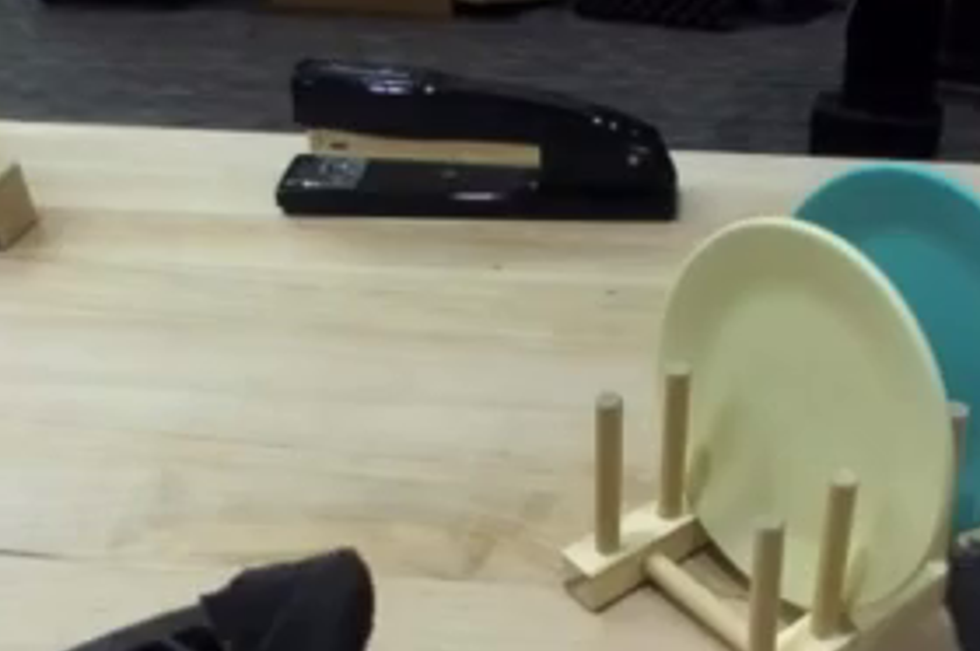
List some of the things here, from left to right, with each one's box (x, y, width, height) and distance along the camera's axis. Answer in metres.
- black stapler: [276, 60, 403, 160], 0.576 m
- cream plate: [658, 217, 294, 403], 0.353 m

